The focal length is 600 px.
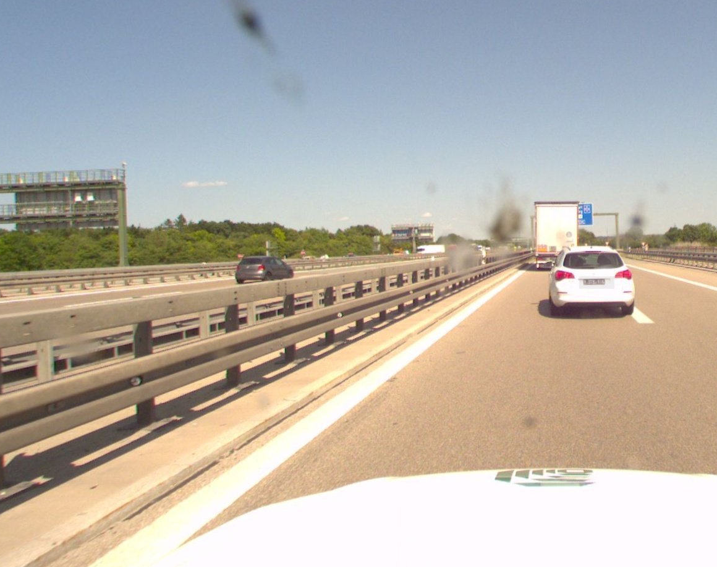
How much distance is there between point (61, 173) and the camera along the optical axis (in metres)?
66.9

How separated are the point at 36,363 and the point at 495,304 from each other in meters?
10.3

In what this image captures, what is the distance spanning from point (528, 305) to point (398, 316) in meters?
3.71

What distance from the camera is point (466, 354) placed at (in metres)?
8.35

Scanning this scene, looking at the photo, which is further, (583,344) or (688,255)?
(688,255)

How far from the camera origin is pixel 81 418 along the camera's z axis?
173 inches

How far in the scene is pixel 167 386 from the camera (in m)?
5.19

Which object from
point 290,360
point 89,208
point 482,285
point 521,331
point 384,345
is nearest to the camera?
point 290,360

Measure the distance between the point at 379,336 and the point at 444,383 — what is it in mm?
3305

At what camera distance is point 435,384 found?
6.79 m

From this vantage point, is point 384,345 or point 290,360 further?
point 384,345

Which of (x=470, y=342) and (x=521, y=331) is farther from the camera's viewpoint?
(x=521, y=331)

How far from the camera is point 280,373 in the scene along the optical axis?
7606 millimetres

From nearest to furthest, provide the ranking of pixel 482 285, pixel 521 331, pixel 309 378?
1. pixel 309 378
2. pixel 521 331
3. pixel 482 285

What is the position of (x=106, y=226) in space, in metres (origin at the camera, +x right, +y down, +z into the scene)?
(-22.41, -5.56, 66.34)

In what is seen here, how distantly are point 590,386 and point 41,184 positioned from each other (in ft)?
226

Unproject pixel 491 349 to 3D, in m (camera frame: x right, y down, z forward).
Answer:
(1.95, 0.96, 8.64)

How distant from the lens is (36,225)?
6850 centimetres

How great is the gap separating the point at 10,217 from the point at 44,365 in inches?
2637

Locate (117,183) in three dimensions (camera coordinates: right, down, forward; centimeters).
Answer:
(-2108, -946, 6465)

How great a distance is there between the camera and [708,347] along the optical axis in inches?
298

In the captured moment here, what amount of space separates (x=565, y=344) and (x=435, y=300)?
23.9 feet

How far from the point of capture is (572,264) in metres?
11.1
